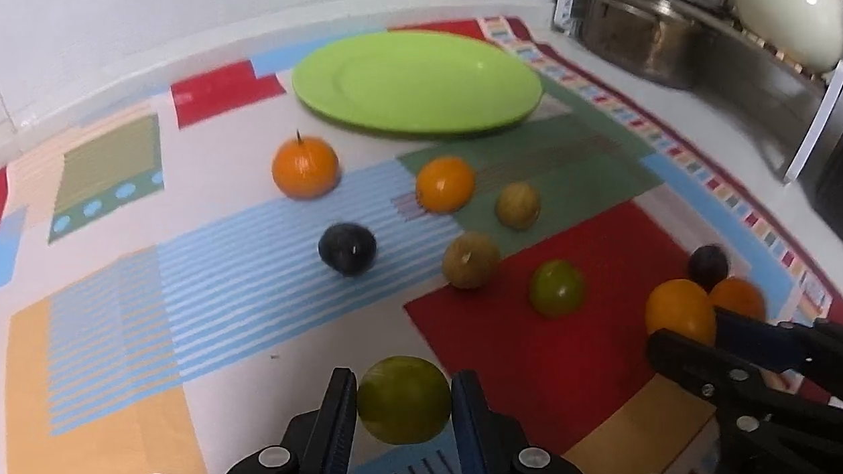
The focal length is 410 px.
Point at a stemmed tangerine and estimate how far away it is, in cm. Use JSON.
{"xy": [306, 167], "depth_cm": 22.3}
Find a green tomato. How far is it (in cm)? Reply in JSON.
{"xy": [556, 288], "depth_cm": 18.0}
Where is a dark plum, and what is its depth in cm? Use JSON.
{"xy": [346, 249], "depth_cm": 19.2}
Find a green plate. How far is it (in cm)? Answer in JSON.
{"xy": [419, 82], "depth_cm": 34.3}
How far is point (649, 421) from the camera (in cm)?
15.9
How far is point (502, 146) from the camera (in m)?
0.287
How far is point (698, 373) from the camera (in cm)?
11.8
